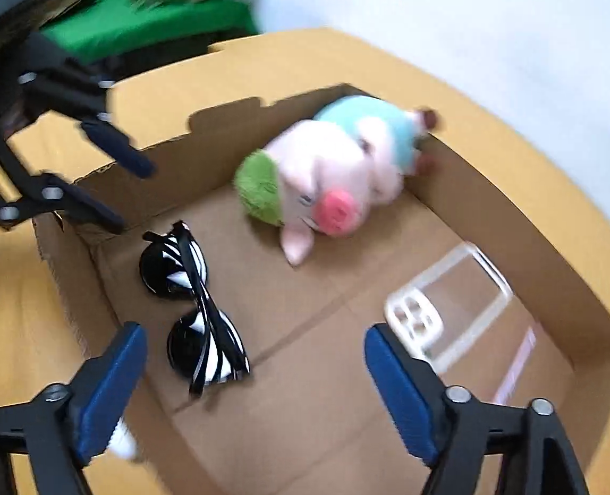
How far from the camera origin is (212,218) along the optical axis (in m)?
0.283

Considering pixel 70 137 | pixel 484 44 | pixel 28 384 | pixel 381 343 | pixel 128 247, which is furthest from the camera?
pixel 484 44

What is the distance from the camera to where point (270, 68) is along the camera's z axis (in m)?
0.504

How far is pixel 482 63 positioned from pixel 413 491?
74.1 cm

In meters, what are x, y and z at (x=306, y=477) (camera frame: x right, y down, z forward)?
(0.007, 0.151, 0.176)

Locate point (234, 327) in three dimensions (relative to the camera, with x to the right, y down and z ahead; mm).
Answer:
(-48, 56, 219)

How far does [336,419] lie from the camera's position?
0.202 m

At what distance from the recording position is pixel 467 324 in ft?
0.851

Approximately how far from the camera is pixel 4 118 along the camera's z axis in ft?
0.333

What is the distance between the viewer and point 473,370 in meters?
0.236

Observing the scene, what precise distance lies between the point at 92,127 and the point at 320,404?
23.0 centimetres

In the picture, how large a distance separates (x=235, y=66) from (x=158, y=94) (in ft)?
0.510

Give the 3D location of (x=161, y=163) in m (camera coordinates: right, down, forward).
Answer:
(-0.119, -0.070, 0.247)

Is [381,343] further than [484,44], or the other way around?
[484,44]

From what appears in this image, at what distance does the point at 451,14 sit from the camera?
1.711 feet

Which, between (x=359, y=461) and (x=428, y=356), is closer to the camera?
(x=359, y=461)

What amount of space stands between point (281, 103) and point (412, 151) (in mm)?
138

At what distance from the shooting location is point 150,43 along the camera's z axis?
2.455ft

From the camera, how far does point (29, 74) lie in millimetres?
111

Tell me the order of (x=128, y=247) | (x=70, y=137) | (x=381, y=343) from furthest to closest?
(x=70, y=137) > (x=128, y=247) > (x=381, y=343)

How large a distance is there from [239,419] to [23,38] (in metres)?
0.269

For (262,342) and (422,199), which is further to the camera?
(422,199)

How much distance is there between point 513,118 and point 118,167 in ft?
2.413
